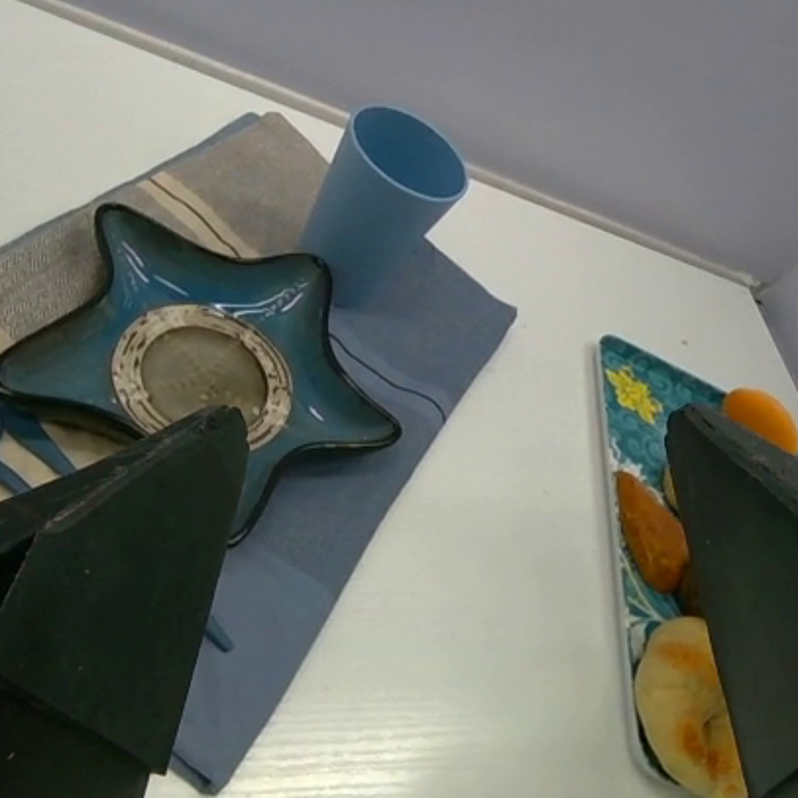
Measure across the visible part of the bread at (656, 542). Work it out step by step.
Physical size ~ 9.1 cm
Endpoints: (634, 475), (673, 592)
Apparent size = sqrt((673 - 634)**2 + (592 - 475)**2) = 123 px
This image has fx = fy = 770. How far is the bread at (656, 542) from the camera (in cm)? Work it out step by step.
Depth = focal length * physical size / apparent size = 770 * 9.1 / 123 = 57.0 cm
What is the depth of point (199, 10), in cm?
63.3
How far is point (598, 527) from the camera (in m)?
0.571
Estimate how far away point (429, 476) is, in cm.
51.1
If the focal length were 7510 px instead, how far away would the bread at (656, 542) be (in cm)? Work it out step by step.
Depth = focal length * physical size / apparent size = 7510 * 9.1 / 123 = 555.6 cm
